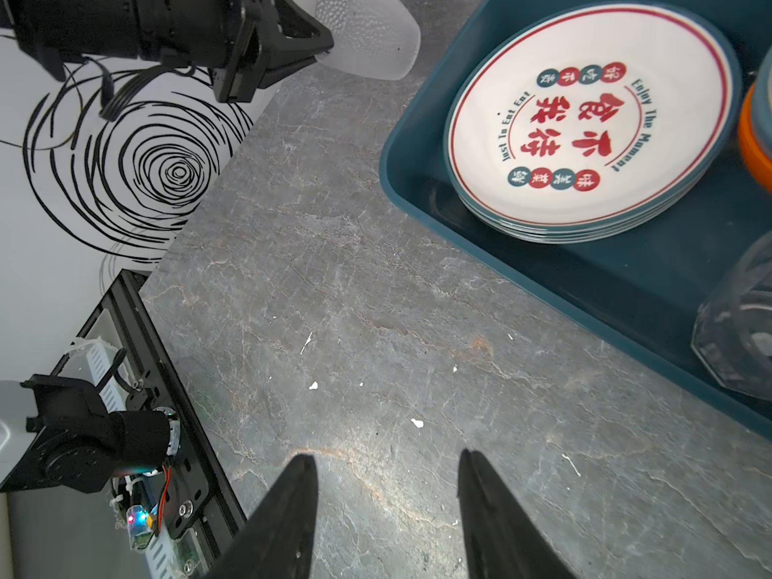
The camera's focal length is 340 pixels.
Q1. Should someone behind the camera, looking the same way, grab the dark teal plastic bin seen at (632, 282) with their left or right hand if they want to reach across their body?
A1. Left

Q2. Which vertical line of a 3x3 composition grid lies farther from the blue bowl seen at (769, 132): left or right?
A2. Left

